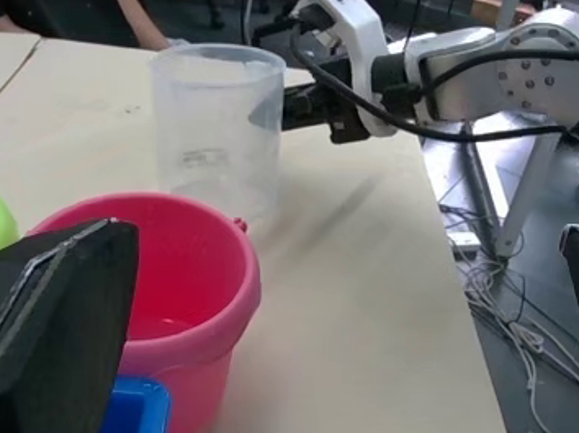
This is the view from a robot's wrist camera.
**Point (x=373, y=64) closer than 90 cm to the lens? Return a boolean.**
True

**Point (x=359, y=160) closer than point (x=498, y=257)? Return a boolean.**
True

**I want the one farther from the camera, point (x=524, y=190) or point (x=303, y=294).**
Point (x=524, y=190).

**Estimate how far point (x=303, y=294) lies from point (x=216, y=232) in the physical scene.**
10.2 cm.

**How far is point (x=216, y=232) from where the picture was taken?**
30.3 cm.

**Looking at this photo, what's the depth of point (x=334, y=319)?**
37.3 cm.

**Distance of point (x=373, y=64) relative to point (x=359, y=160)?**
10.6 cm.

